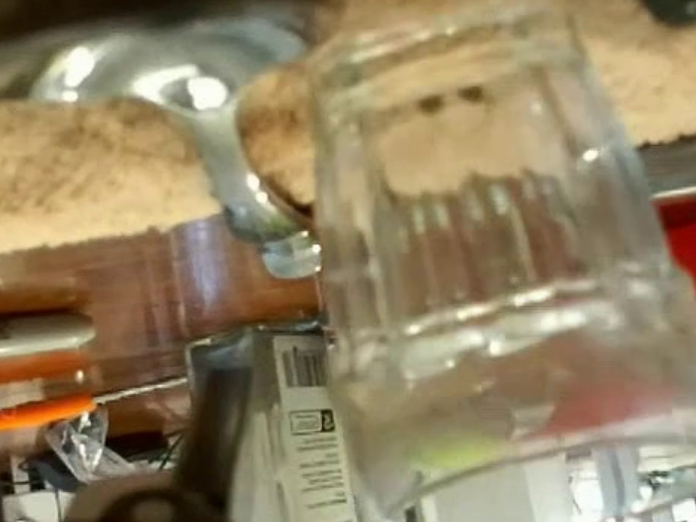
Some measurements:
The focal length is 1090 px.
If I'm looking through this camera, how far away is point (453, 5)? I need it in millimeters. 130 millimetres.
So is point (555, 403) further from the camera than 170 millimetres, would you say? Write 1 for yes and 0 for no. 0
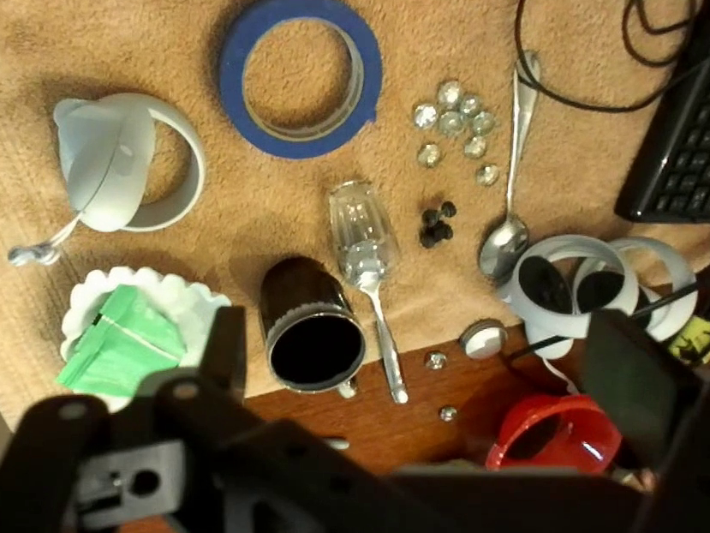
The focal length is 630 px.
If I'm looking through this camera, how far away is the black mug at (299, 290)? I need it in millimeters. 457 millimetres.
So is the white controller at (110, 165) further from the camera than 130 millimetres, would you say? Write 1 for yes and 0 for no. 1
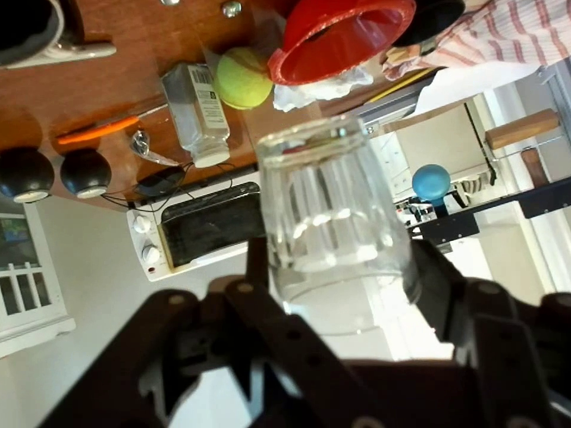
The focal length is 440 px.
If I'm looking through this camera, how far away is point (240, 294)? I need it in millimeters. 119 millimetres.
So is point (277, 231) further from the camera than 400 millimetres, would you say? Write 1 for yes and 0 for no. 0
